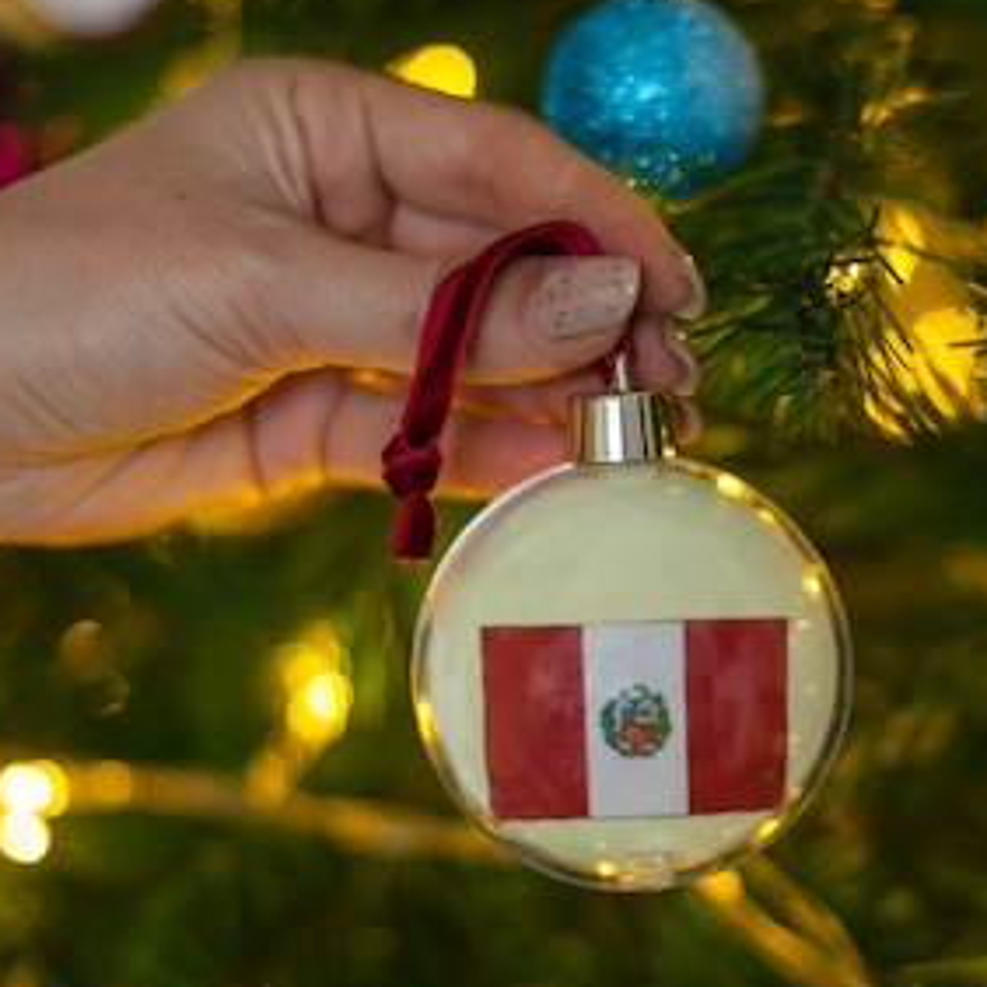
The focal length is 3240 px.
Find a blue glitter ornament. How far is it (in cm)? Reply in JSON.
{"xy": [656, 82], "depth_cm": 58.5}
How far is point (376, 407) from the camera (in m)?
0.642
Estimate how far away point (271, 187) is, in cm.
60.2
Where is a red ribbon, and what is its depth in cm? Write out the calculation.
Position in the image: (446, 369)
Edge pixels: (393, 554), (523, 229)
Size in the image = √((523 - 393)² + (554 - 229)²) = 350 px
Real size ≈ 5.9 cm
Depth = focal length × real size / size in the image = 3240 × 5.9 / 350 = 54.6 cm
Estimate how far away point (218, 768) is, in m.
0.724
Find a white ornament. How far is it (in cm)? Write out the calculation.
Position in the image: (631, 663)
Edge pixels: (621, 390), (642, 890)
Size in the image = √((642 - 621)² + (890 - 390)²) = 500 px
Real size ≈ 8.3 cm
Depth = focal length × real size / size in the image = 3240 × 8.3 / 500 = 53.8 cm
